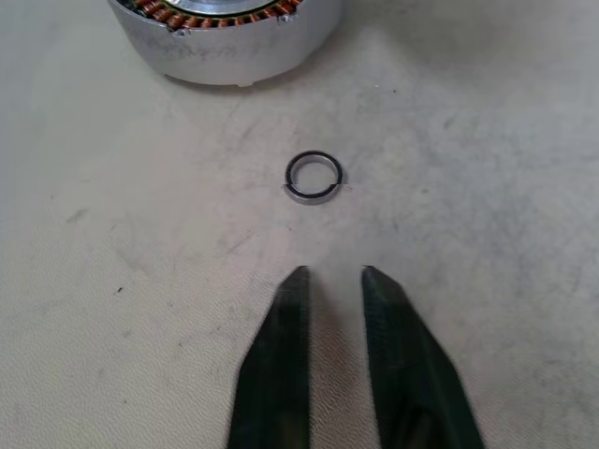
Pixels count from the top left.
The surface at (284, 342) appears at a camera distance of 7.3 cm.
The surface at (139, 433) is at a depth of 9.4 cm.
Of the two, the surface at (183, 96) and the surface at (436, 222), the one nearest the camera is the surface at (436, 222).
